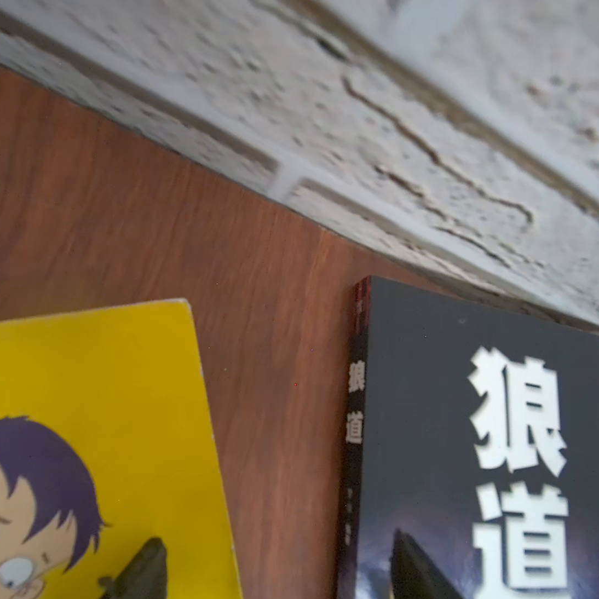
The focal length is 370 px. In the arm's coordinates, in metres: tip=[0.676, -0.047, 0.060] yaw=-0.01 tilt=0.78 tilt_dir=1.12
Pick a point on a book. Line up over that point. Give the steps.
Book: at (489, 461)
Going straight down, the gripper lands at: (246, 516)
Offset right in the picture ≈ 0.102 m
Offset up in the picture ≈ 0.014 m
Picture right, in the arm's axes = (cos(yaw), sin(yaw)) = (cos(-0.01), sin(-0.01)) = (1.000, -0.010)
Picture up, in the arm's axes = (-sin(yaw), cos(yaw)) = (0.010, 1.000)
Move = offset right × picture right + offset up × picture up = 0.102 × (1.000, -0.010) + 0.014 × (0.010, 1.000) = (0.102, 0.013) m
Target = tip + move = (0.676, -0.047) + (0.102, 0.013) = (0.778, -0.034) m
Length of the move = √(0.102² + 0.013²) = 0.103 m
Lined up before the move (within 0.02 m)? 0.103 ≥ 0.02, so no
